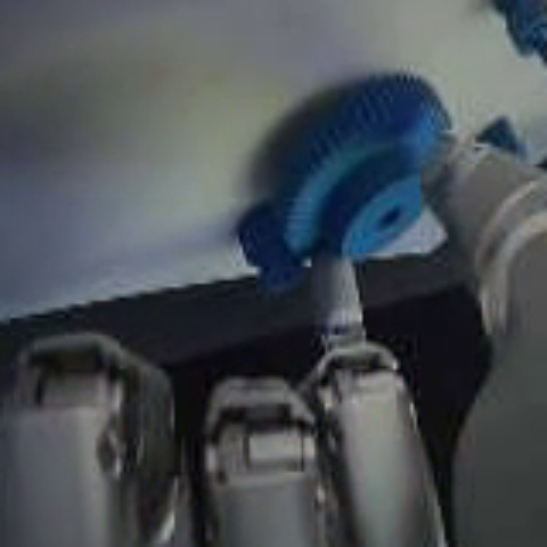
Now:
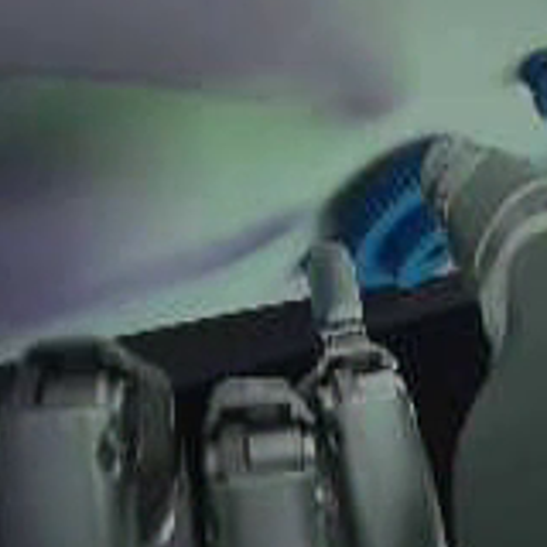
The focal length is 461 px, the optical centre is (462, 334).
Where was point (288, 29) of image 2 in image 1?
out of view
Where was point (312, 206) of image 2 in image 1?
[240, 160]
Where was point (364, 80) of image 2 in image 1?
out of view
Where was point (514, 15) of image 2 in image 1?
out of view
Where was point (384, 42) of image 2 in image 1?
out of view
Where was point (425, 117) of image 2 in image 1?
[375, 48]
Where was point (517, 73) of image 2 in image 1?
out of view
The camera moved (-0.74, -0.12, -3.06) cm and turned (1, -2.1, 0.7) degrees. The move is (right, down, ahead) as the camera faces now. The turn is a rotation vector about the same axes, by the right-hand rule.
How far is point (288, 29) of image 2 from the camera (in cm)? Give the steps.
Same point in image 1: out of view, so can't triangulate
Depth by eye ≈ 7.9 cm
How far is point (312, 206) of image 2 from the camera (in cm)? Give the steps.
Same point in image 1: (240, 160)
Lens distortion: too large to triangulate
Depth by eye ≈ 15.1 cm
